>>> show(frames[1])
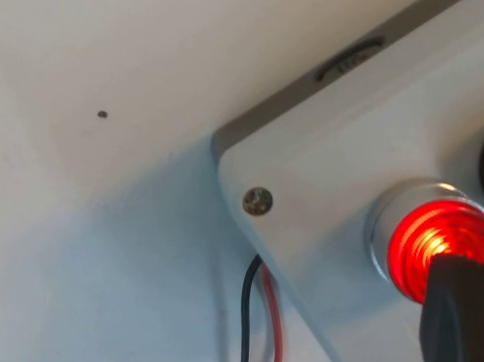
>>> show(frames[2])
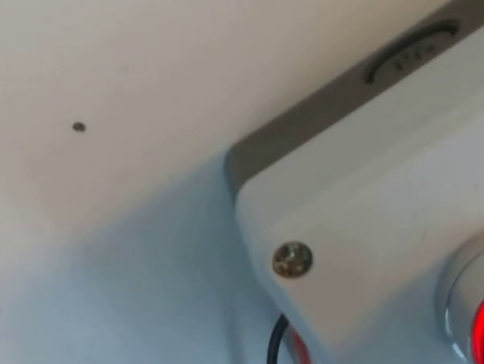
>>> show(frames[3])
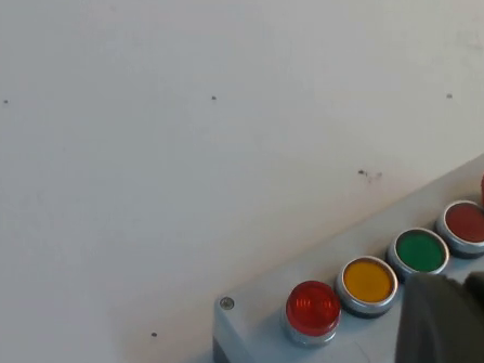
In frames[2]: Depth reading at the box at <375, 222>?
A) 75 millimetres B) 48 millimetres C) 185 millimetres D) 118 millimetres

D)

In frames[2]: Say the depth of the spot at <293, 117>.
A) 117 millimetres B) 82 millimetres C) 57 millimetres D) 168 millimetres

D)

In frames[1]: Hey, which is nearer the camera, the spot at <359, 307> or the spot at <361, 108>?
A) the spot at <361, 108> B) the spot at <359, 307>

A)

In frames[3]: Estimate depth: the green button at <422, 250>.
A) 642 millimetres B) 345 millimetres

B)

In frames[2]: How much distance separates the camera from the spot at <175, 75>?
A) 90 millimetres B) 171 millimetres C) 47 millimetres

B)

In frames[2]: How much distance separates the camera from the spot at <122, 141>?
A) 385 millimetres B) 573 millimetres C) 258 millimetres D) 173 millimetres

D)

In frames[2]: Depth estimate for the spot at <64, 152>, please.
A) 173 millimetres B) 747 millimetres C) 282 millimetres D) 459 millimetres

A)

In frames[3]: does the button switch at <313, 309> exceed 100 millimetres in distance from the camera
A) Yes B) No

A)

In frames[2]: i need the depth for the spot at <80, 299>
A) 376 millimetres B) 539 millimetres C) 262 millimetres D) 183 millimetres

D)

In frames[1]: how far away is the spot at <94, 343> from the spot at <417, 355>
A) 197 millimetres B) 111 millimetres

B)

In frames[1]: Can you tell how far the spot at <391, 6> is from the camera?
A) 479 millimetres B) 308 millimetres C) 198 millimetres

C)

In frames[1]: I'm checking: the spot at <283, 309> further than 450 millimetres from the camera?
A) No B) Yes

A)

